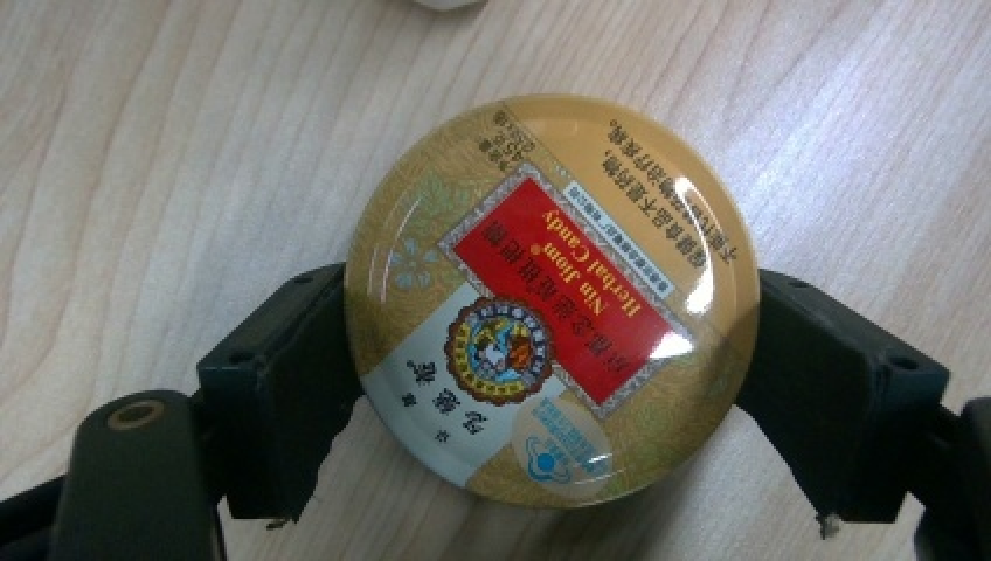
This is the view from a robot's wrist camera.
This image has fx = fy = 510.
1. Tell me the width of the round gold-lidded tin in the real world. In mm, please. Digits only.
63
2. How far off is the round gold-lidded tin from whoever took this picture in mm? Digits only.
76
